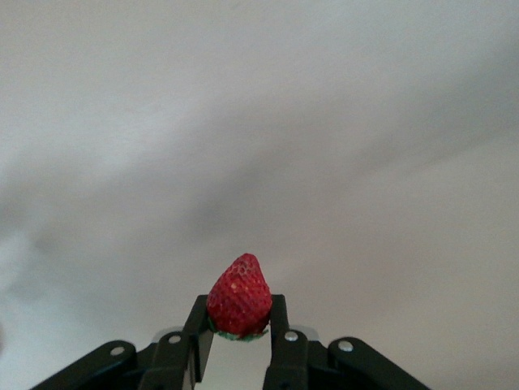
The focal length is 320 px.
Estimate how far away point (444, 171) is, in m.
0.26
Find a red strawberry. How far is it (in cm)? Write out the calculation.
Position in the image: (238, 300)
Opposite edges: (226, 270), (252, 334)
Span in the image = √((252 − 226)² + (334 − 270)²) = 69 px
Real span ≈ 3.1 cm
Distance from the camera = focal length × real span / span in the image = 320 × 3.1 / 69 = 14.4 cm
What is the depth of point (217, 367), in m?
0.38
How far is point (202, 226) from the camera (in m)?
0.34
